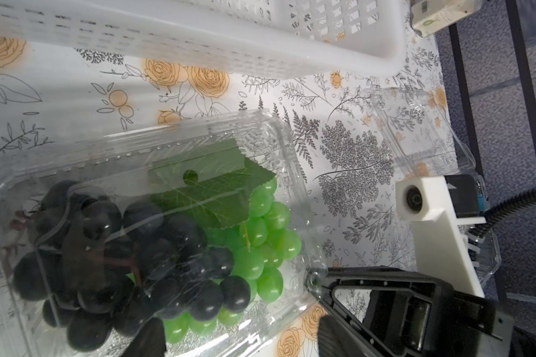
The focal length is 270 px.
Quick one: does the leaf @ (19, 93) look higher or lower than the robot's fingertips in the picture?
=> The leaf @ (19, 93) is higher in the picture.
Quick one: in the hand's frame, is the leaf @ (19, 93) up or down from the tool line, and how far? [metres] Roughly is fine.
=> For the arm to point straight at the leaf @ (19, 93), its up/down shift in the gripper frame is 0.05 m up.
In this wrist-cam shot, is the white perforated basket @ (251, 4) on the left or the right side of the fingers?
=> Hmm, right.
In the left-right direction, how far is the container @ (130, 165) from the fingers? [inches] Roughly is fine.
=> Looks like 3 in to the left.
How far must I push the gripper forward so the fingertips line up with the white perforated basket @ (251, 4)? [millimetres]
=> 247 mm or so.
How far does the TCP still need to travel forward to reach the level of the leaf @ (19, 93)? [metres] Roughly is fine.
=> Approx. 0.11 m.
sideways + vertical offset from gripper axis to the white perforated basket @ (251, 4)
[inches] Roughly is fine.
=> It's 1 in to the right and 4 in up.
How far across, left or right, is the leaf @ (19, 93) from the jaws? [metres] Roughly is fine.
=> Best guess: 0.13 m to the left.
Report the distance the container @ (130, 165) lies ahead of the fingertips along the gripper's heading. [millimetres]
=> The container @ (130, 165): 114 mm.
